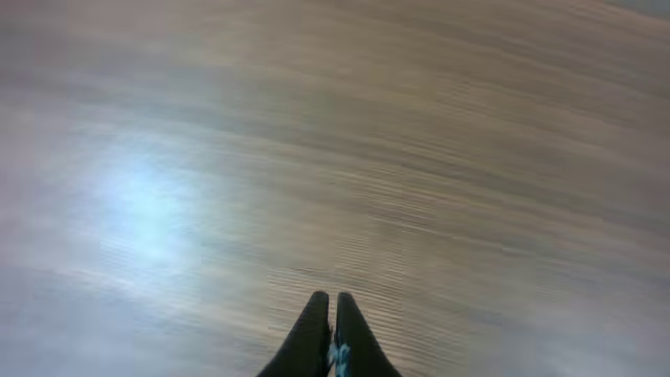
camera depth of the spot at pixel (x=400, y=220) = 259 millimetres
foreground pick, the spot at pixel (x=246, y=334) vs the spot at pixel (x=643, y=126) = the spot at pixel (x=246, y=334)
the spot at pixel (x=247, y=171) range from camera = 260 millimetres
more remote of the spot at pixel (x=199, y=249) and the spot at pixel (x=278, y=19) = the spot at pixel (x=278, y=19)
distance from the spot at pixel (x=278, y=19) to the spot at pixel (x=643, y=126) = 345 millimetres
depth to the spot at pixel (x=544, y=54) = 321 millimetres
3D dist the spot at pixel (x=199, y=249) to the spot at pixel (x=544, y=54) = 351 millimetres
